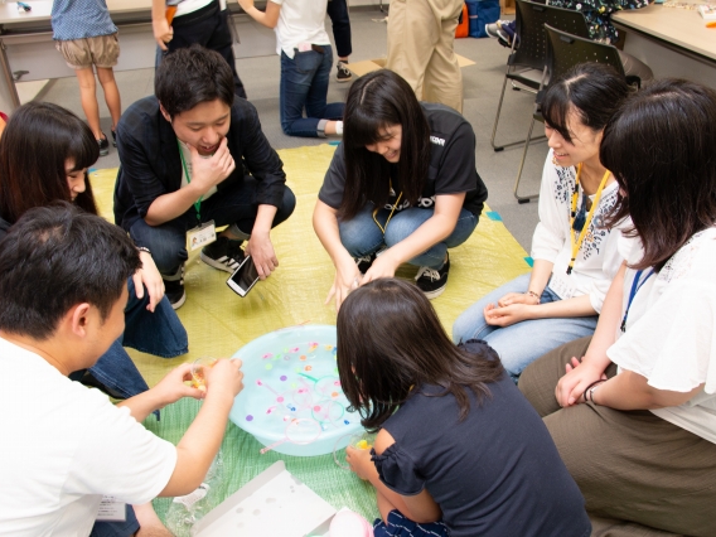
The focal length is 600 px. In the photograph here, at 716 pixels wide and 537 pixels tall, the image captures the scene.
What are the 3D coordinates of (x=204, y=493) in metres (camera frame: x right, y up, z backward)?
(-0.37, -0.55, -1.46)

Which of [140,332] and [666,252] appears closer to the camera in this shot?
[666,252]

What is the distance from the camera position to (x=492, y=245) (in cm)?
244

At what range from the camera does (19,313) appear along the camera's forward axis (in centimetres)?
98

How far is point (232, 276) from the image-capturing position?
210 cm

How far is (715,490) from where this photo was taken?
1189 mm

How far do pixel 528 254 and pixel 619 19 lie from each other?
150cm

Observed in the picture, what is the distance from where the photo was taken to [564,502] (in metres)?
1.06

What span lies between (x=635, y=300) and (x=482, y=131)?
254cm

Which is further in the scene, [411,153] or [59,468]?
[411,153]

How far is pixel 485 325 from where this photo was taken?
1.75 metres

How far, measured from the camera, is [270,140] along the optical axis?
3540 mm

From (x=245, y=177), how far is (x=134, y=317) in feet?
2.36

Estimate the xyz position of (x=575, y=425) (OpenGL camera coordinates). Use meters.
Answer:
(0.48, -0.35, -1.32)

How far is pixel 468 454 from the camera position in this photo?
3.34 feet

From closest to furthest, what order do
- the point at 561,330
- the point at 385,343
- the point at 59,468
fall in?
the point at 59,468
the point at 385,343
the point at 561,330

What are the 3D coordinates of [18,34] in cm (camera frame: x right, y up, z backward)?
(-199, 137, -353)

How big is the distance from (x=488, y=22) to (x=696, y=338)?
5.19m

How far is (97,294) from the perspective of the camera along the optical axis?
1.03m

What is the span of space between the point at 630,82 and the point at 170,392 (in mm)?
2231

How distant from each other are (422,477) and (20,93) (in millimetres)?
4313

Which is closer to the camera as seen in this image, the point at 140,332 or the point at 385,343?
the point at 385,343

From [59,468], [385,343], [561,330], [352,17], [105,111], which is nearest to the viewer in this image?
[59,468]
